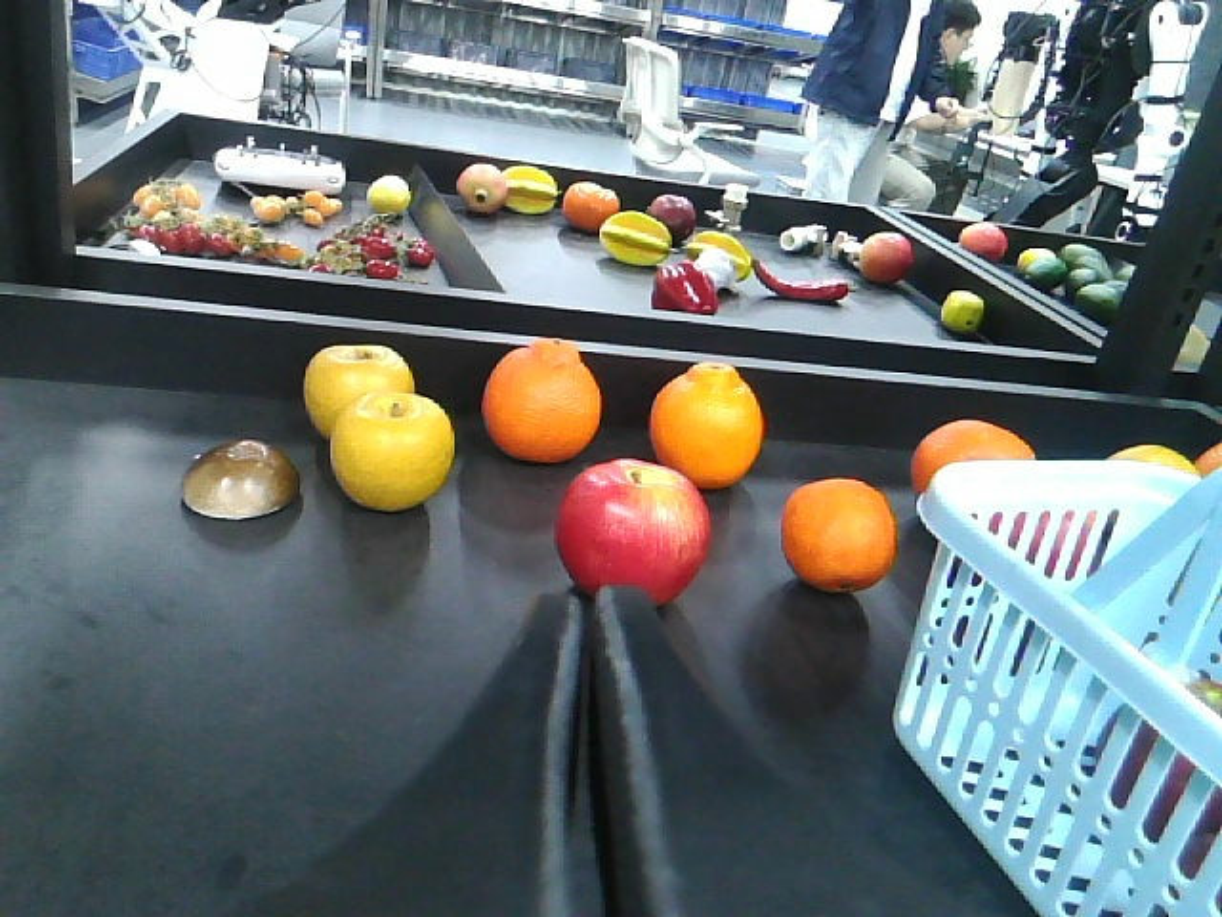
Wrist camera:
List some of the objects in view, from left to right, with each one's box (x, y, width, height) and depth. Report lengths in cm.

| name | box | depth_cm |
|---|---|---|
| yellow apple | [304, 344, 110, 93] | 69.3 |
| yellow apple | [330, 392, 124, 120] | 61.9 |
| yellow apple | [367, 176, 45, 38] | 133.7 |
| red apple | [456, 162, 52, 52] | 143.2 |
| orange fruit | [481, 338, 120, 126] | 71.7 |
| red apple | [556, 458, 154, 146] | 55.6 |
| orange fruit | [561, 181, 60, 52] | 145.0 |
| red apple | [645, 195, 52, 50] | 146.7 |
| orange fruit | [649, 363, 117, 126] | 72.9 |
| red chili pepper | [651, 260, 69, 55] | 110.1 |
| red chili pepper | [752, 260, 100, 42] | 131.7 |
| orange fruit | [781, 478, 116, 114] | 61.5 |
| red apple | [859, 231, 56, 54] | 144.2 |
| white plastic basket | [894, 460, 328, 457] | 38.2 |
| orange fruit | [911, 418, 124, 77] | 74.5 |
| red apple | [959, 222, 49, 40] | 163.4 |
| green avocado | [1022, 256, 47, 36] | 156.5 |

